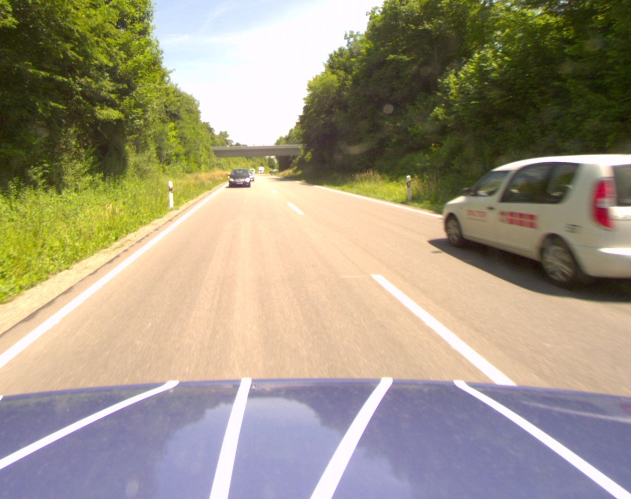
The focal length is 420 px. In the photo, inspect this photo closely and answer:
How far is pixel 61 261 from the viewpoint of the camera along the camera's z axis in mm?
7150

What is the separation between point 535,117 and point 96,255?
15900 millimetres

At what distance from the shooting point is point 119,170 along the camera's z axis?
2002 cm

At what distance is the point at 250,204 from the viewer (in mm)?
18202

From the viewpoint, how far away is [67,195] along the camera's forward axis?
14.4 metres

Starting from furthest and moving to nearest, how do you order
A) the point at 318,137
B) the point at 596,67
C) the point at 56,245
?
1. the point at 318,137
2. the point at 596,67
3. the point at 56,245

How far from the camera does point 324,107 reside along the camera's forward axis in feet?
160

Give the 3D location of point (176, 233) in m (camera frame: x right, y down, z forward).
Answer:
(-3.65, -0.37, 10.37)

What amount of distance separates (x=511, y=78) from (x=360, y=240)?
12.8m

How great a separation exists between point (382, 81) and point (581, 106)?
24494 mm

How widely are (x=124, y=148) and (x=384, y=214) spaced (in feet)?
53.1

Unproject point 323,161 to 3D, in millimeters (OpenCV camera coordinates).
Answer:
(733, -14059, 66327)

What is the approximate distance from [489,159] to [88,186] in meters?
17.8

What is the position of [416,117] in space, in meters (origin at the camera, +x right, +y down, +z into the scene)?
(7.11, -9.63, 30.73)

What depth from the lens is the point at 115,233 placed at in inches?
418

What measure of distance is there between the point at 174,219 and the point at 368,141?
26857 mm

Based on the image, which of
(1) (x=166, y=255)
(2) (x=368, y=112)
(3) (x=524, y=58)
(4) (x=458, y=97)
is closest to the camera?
(1) (x=166, y=255)

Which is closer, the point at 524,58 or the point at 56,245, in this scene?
the point at 56,245

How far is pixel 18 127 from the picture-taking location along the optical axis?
1146cm

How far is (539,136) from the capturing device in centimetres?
1630

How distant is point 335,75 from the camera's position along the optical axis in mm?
49379

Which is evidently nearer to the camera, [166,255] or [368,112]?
[166,255]

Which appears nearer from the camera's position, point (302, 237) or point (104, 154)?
point (302, 237)
